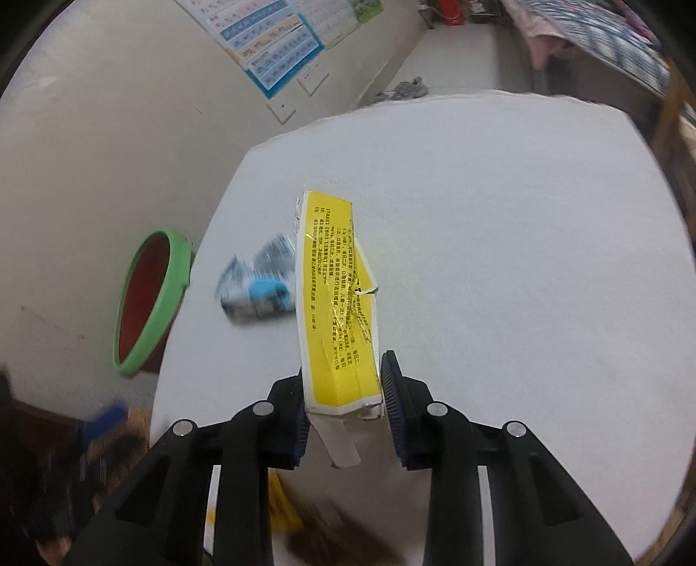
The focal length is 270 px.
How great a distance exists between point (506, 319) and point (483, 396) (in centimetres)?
4.6

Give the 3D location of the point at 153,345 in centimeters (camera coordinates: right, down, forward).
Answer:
(-24.1, 6.5, 26.4)

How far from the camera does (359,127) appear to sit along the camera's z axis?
0.839 ft

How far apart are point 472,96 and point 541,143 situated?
10.0 centimetres

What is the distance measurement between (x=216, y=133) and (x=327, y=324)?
689mm

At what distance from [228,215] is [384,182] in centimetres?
20.9

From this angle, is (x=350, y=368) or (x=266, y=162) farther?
(x=266, y=162)

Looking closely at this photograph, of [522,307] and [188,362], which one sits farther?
[188,362]

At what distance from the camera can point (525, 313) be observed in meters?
0.13

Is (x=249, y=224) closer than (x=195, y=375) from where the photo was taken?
No

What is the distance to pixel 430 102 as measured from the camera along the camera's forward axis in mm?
224

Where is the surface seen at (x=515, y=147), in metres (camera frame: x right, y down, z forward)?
(0.140, -0.122, 0.167)

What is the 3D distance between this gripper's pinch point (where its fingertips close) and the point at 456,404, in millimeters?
65

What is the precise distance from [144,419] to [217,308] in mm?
204

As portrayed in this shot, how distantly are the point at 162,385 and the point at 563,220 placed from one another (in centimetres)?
42.9

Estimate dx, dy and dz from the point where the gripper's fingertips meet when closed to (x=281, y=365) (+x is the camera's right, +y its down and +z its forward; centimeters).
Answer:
(-5.1, 1.7, 6.4)

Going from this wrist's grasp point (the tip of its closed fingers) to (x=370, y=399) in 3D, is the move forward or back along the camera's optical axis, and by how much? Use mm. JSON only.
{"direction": "back", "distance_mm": 32}

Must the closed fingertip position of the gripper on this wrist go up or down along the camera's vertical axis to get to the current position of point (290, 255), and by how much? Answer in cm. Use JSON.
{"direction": "up", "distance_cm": 6.5}

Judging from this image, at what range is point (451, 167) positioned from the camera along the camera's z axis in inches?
7.43

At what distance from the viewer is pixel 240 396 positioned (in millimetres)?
200

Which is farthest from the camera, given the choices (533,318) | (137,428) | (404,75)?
(404,75)

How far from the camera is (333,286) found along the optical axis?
0.369ft

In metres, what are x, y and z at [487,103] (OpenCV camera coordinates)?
(0.142, -0.193, 0.193)

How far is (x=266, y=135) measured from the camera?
2.178 feet

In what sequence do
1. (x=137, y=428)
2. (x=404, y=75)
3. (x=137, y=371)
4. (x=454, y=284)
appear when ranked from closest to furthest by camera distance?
(x=454, y=284), (x=137, y=428), (x=137, y=371), (x=404, y=75)

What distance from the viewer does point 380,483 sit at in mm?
132

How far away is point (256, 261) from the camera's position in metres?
0.21
